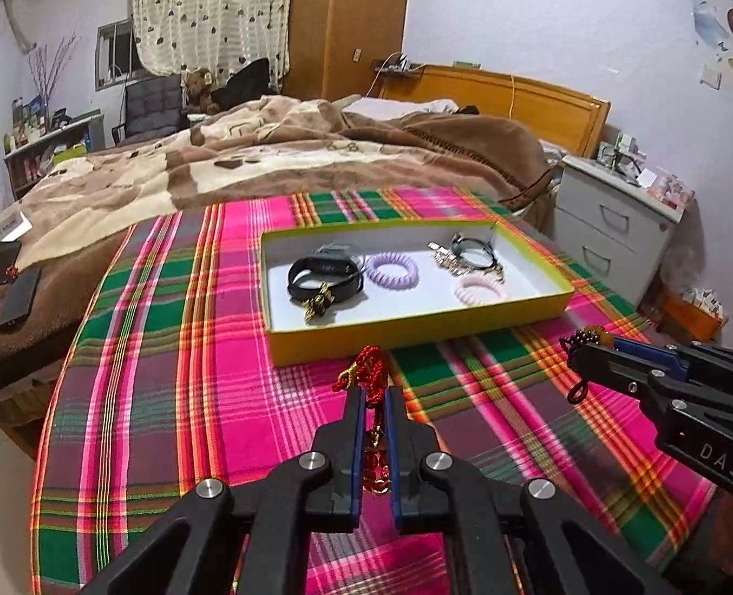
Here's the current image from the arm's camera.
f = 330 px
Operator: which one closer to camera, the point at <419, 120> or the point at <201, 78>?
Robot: The point at <419, 120>.
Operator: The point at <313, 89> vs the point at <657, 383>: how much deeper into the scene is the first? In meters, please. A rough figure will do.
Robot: 1.77 m.
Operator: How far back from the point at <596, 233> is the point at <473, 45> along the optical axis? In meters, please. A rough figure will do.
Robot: 0.54 m.
